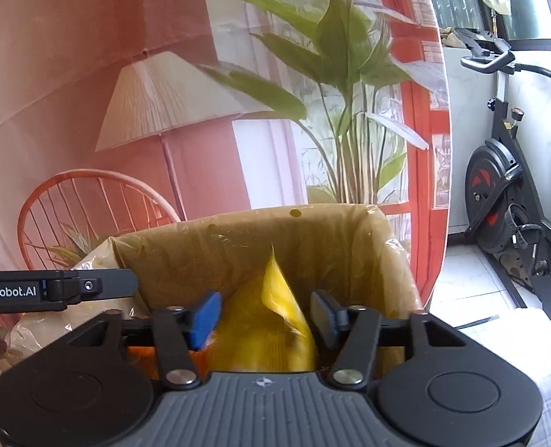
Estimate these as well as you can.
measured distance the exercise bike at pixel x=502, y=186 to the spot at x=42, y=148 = 1336 mm
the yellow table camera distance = yellow table not found
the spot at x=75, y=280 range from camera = 189 mm
